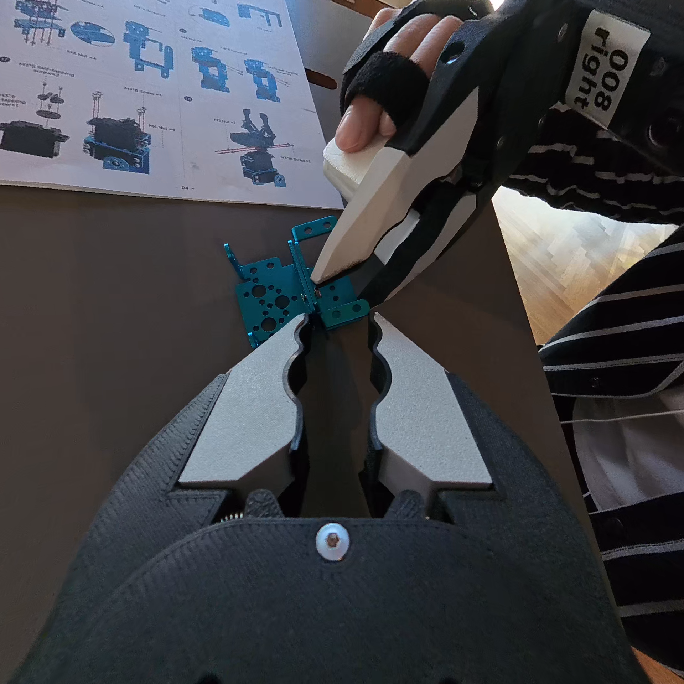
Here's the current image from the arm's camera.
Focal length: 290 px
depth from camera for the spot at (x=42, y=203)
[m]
0.148 meters
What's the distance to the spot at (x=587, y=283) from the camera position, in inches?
85.5 inches
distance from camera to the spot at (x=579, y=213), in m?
2.578 meters
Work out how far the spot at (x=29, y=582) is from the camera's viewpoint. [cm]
9.8 centimeters
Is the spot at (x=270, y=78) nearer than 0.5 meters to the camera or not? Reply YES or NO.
YES
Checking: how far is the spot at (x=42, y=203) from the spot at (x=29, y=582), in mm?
169 millimeters
